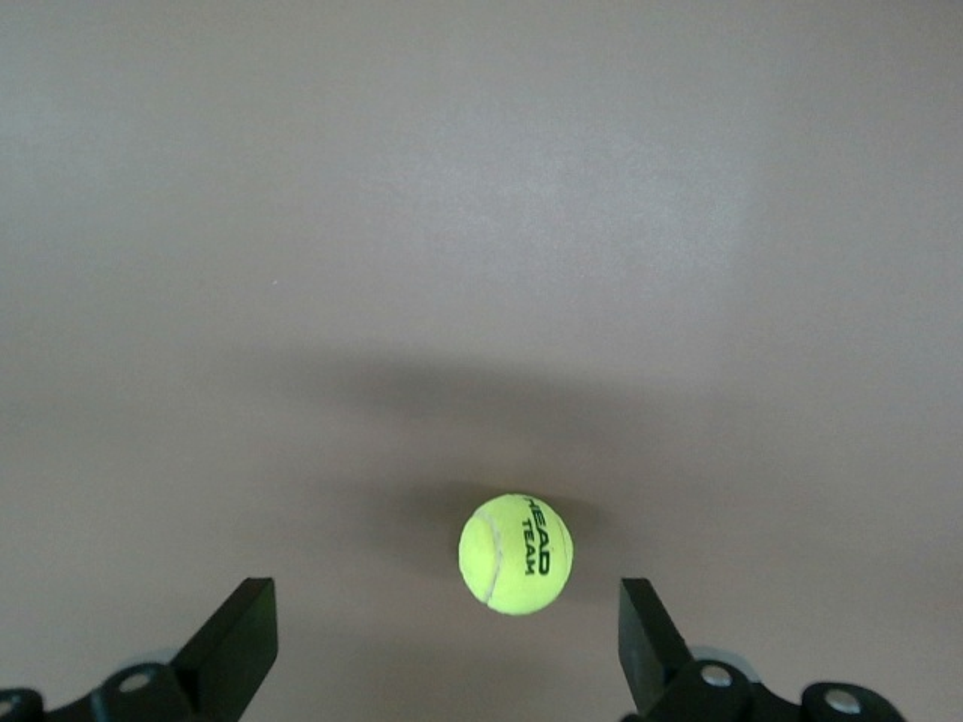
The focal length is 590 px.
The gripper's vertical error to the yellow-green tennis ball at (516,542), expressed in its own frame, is 4.5 centimetres down.
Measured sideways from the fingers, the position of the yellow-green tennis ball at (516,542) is 2.7 centimetres right.
